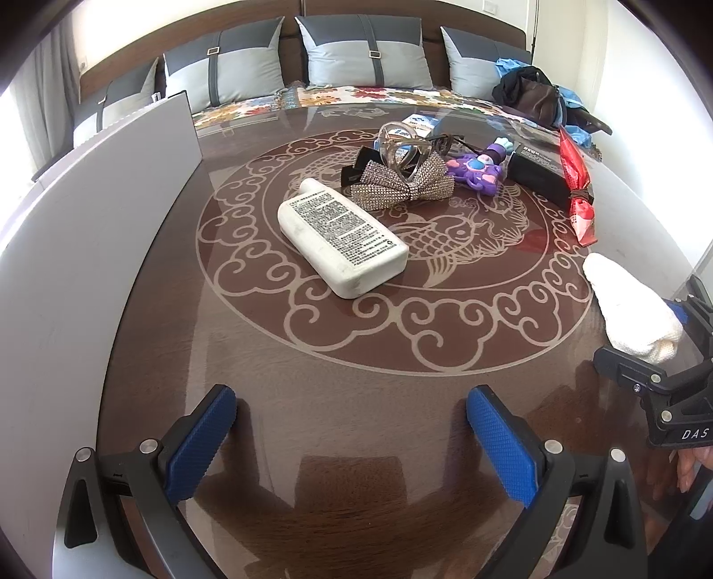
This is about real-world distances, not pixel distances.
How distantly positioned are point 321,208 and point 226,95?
1116 mm

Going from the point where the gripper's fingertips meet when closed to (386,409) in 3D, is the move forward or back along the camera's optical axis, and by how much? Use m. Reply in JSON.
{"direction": "back", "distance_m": 0.019}

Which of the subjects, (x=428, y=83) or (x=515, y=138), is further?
(x=428, y=83)

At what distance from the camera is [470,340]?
130 mm

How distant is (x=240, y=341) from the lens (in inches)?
5.14

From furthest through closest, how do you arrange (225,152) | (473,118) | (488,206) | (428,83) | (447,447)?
(428,83), (473,118), (225,152), (488,206), (447,447)

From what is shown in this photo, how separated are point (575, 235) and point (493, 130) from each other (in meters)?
0.308

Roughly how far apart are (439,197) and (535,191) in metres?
0.136

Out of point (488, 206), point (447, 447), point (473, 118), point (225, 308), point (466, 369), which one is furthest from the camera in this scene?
point (473, 118)

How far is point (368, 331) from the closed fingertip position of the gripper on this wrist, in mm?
26

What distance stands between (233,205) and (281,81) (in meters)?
1.079

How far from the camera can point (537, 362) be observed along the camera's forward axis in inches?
4.75

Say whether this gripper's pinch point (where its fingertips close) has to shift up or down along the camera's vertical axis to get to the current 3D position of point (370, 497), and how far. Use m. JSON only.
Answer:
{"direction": "down", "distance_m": 0.040}

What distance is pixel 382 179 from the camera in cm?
17.7

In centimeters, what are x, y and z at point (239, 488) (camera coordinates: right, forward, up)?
(-4.6, 9.0, -7.5)

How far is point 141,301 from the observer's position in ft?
0.478

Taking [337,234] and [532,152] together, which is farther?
[532,152]

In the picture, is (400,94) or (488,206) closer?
(488,206)

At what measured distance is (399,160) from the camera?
0.591 feet

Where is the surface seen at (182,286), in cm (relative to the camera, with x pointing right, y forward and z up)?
(-10.7, 15.3, 1.4)

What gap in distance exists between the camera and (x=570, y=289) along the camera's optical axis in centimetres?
15.0

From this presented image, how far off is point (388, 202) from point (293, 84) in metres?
1.149

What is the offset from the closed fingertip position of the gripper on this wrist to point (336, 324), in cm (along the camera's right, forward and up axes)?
(-0.6, 0.6, 2.7)

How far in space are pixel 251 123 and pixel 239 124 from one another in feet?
0.092

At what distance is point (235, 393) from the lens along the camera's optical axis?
0.377ft

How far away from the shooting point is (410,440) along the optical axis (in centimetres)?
10.3

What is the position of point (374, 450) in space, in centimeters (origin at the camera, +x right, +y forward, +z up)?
(1.0, 10.1, -5.8)
